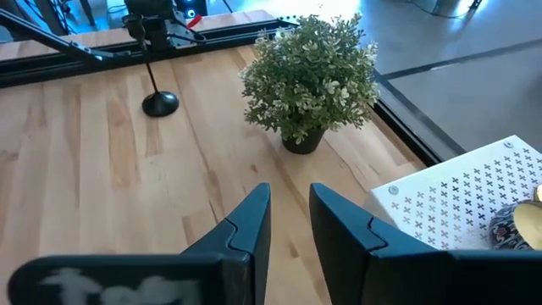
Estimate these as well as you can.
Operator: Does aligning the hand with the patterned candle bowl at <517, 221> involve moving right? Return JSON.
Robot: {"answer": true}
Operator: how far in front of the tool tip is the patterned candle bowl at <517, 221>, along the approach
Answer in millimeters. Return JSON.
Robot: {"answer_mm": 90}
